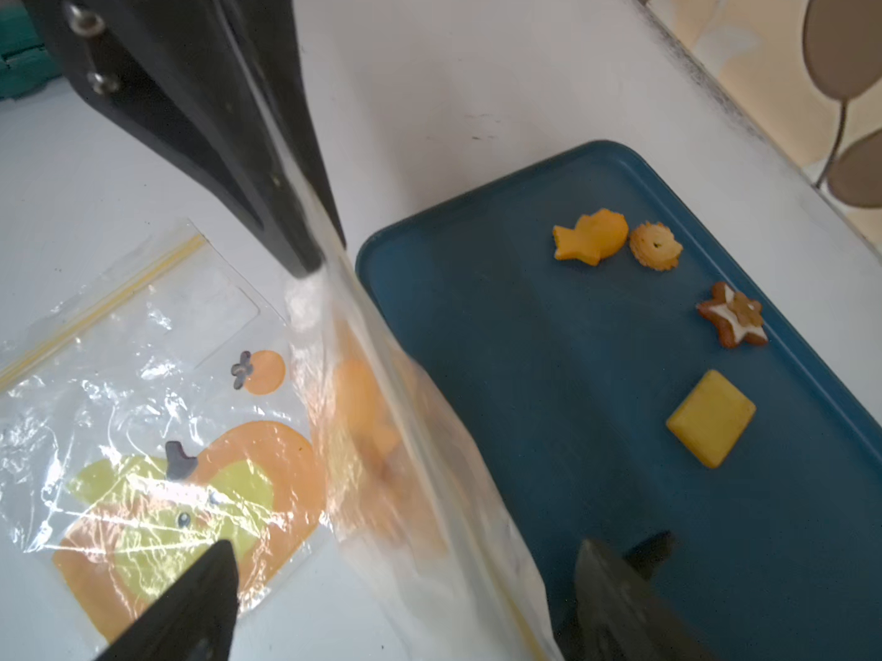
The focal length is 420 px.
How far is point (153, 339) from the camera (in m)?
0.275
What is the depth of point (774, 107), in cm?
39.5
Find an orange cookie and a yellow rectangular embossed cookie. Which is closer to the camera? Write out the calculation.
Orange cookie: at (655, 246), depth ≈ 32.4 cm
Yellow rectangular embossed cookie: at (709, 421), depth ≈ 27.0 cm
Compare the depths: 27.0 < 32.4
Closer to the camera: yellow rectangular embossed cookie
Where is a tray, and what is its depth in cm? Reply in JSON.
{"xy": [824, 574], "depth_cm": 24.7}
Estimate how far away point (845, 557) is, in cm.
25.2
